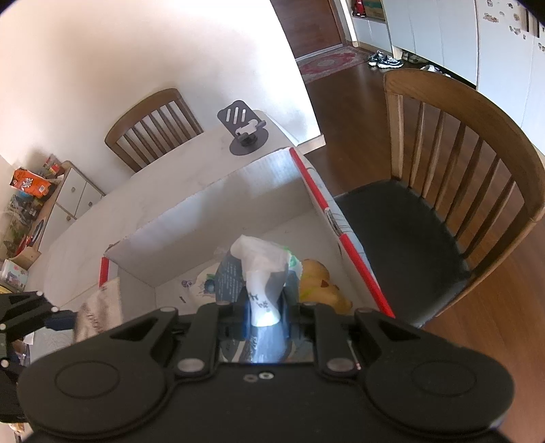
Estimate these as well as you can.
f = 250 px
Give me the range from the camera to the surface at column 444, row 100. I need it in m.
Looks like 0.365 metres.
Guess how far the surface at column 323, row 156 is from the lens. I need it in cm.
Somewhere near 143.5 centimetres.
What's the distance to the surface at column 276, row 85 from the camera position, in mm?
Approximately 1134 millimetres.
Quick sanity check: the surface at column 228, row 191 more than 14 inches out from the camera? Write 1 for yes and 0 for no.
0
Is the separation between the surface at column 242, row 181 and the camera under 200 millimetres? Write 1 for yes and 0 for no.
0
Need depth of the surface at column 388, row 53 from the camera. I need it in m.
1.828 metres, roughly.
